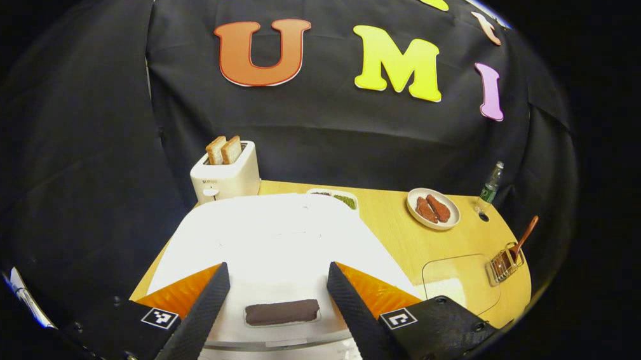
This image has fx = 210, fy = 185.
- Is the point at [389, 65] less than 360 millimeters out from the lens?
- no
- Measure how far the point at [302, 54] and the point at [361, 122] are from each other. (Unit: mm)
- approx. 311 millimeters
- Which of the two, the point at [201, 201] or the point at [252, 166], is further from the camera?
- the point at [252, 166]
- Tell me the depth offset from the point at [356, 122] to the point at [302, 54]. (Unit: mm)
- approx. -121 millimeters
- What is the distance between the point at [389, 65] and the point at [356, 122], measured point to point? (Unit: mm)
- approx. 263 millimeters
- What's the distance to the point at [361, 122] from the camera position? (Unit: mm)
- approx. 636 millimeters
